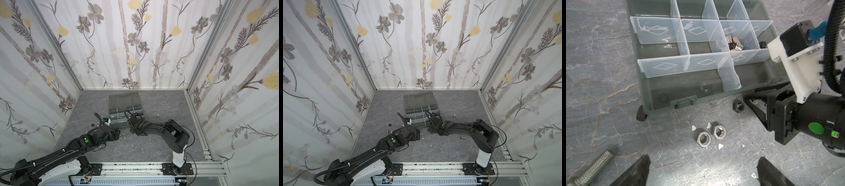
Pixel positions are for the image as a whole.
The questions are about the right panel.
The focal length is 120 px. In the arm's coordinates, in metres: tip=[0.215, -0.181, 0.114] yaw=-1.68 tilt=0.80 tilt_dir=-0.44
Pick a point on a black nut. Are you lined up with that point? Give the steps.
Black nut: pixel (738, 107)
Where the gripper would land if lowered straight down: (682, 146)
Gap right in the image ≈ 0.114 m
Gap up in the image ≈ 0.068 m
Image right, in the arm's axes = (cos(yaw), sin(yaw)) = (cos(-1.68), sin(-1.68)) = (-0.109, -0.994)
Image up, in the arm's axes = (-sin(yaw), cos(yaw)) = (0.994, -0.109)
Move = gap right * image right + gap up * image up = 0.114 * (-0.109, -0.994) + 0.068 * (0.994, -0.109) = (0.055, -0.121) m
New position = tip + move = (0.215, -0.181) + (0.055, -0.121) = (0.270, -0.302) m
Length of the move = sqrt(0.055^2 + (-0.121)^2) = 0.133 m
Lined up (within 0.02 m)? 0.133 >= 0.02, so no
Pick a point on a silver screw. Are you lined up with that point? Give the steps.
Silver screw: pixel (588, 170)
Where the gripper would land if lowered straight down: (682, 146)
Gap right in the image ≈ -0.118 m
Gap up in the image ≈ -0.020 m
Image right, in the arm's axes = (cos(yaw), sin(yaw)) = (cos(-1.68), sin(-1.68)) = (-0.109, -0.994)
Image up, in the arm's axes = (-sin(yaw), cos(yaw)) = (0.994, -0.109)
Move = gap right * image right + gap up * image up = -0.118 * (-0.109, -0.994) + (-0.020) * (0.994, -0.109) = (-0.007, 0.119) m
New position = tip + move = (0.215, -0.181) + (-0.007, 0.119) = (0.208, -0.062) m
Length of the move = sqrt((-0.007)^2 + 0.119^2) = 0.119 m
Lined up (within 0.02 m)? 0.119 >= 0.02, so no
